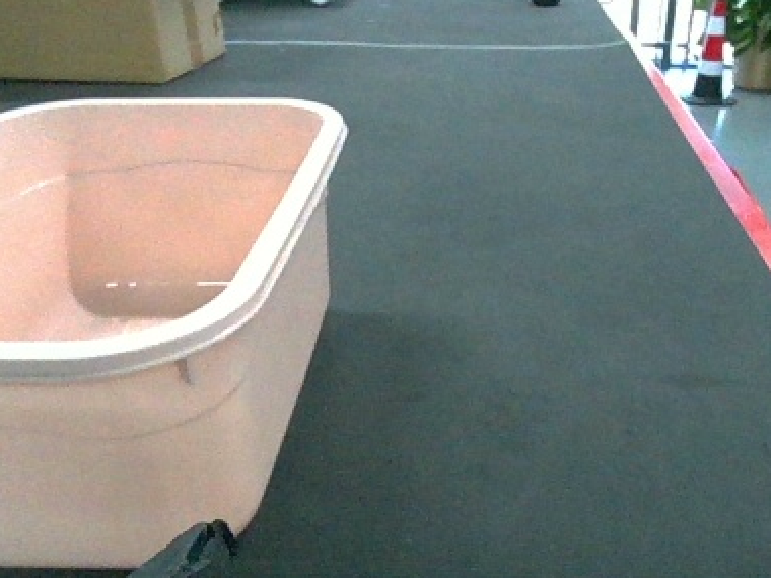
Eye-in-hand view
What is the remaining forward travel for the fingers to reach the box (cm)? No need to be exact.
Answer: The approach depth from the fingertips to the box is about 18 cm.
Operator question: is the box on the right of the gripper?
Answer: No
